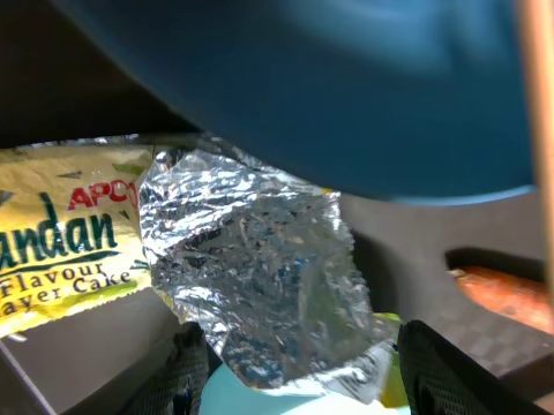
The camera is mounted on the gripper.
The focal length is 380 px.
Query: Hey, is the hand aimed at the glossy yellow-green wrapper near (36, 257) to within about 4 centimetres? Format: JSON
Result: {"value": false}
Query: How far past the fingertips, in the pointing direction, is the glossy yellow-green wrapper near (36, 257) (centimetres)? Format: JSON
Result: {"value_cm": 2}
